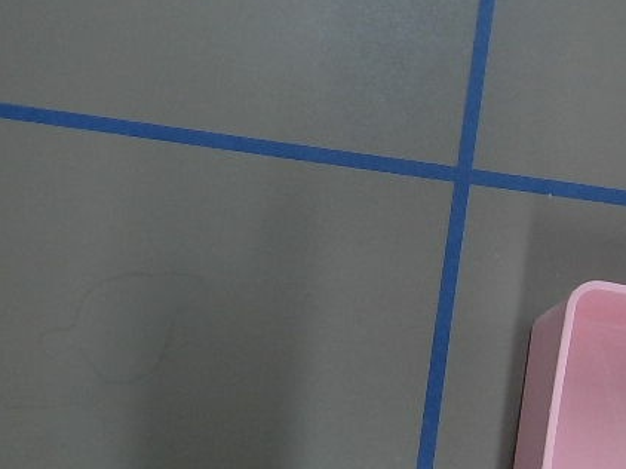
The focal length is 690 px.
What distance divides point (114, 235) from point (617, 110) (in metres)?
0.335

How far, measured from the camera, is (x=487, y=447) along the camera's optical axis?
40.9 cm

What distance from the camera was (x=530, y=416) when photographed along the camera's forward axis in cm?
37.5

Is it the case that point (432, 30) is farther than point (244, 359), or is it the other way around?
point (432, 30)

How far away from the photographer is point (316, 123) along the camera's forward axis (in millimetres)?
452

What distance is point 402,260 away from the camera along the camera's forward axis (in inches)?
17.04

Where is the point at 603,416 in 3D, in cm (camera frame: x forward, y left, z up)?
(40.4, -17.7, -11.1)

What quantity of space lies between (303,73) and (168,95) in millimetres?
90

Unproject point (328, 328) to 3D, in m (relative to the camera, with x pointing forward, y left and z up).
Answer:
(0.429, -0.010, -0.059)

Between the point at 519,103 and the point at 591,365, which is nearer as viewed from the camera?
the point at 591,365

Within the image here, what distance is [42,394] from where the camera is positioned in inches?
17.11

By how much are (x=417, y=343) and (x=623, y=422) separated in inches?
5.26

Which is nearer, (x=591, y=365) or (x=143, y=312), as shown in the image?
(x=591, y=365)

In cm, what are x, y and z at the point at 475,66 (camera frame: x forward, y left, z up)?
(45.1, -10.7, 11.1)

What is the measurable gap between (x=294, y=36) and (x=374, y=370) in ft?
0.738

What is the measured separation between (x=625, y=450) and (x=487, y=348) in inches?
4.03

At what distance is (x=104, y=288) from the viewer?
44.3 centimetres

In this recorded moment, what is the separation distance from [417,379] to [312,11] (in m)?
0.251

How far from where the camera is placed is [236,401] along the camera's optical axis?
1.395 ft

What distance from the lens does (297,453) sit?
1.369 ft

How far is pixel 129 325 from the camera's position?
17.24 inches
